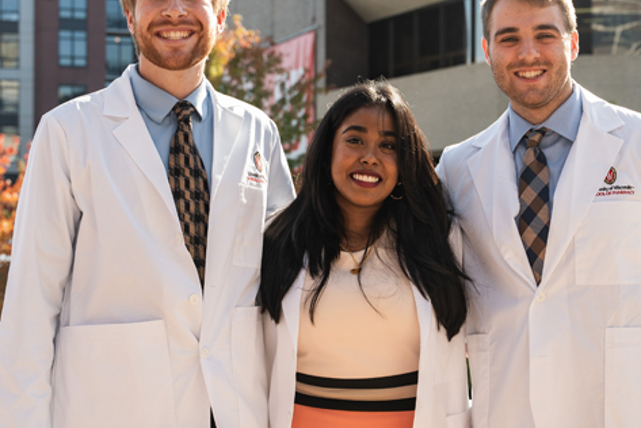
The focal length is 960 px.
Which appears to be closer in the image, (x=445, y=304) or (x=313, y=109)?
(x=445, y=304)

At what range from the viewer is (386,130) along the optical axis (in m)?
2.55

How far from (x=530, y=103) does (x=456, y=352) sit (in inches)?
27.8

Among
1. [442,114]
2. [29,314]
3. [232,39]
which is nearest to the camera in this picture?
[29,314]

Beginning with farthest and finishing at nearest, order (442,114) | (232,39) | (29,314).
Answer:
(442,114)
(232,39)
(29,314)

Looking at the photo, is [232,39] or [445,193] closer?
[445,193]

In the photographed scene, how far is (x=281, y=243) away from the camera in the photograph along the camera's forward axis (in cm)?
255

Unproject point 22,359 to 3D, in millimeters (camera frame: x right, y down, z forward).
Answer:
(-681, 334, 2268)

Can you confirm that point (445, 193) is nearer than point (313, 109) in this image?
Yes

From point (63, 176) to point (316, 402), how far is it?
85cm

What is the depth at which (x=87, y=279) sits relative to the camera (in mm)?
2342

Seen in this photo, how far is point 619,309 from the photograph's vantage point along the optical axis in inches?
92.4

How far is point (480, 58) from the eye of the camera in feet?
65.0

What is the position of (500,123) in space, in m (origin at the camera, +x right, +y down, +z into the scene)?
(0.51, -0.26, 2.68)

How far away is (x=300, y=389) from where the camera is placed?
2511 millimetres

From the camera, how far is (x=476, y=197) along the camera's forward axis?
2.58 meters

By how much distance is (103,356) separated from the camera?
2296 mm

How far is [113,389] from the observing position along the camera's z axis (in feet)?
7.51

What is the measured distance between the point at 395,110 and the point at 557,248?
0.57 meters

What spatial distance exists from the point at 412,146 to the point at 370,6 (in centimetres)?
2033

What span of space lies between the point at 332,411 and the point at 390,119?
78 centimetres

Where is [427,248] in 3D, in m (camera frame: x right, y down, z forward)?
(0.28, 0.09, 2.48)

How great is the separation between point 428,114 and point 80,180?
1678cm
